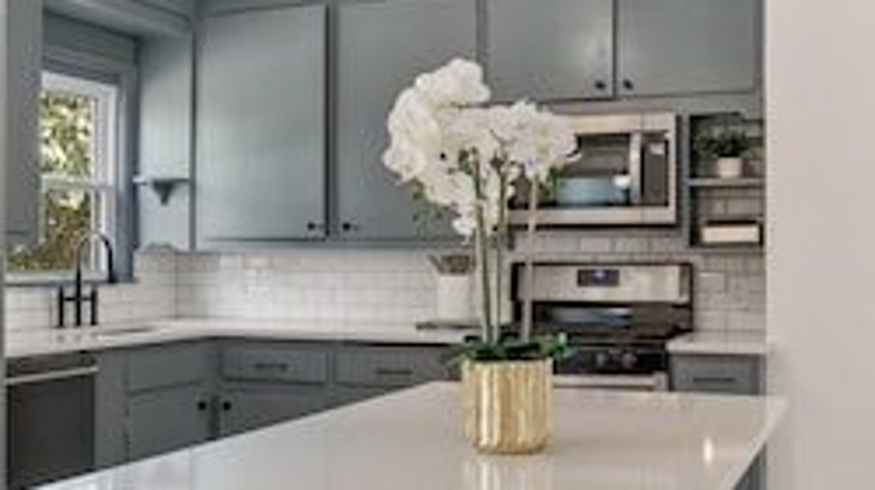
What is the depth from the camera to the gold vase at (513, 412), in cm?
192.1
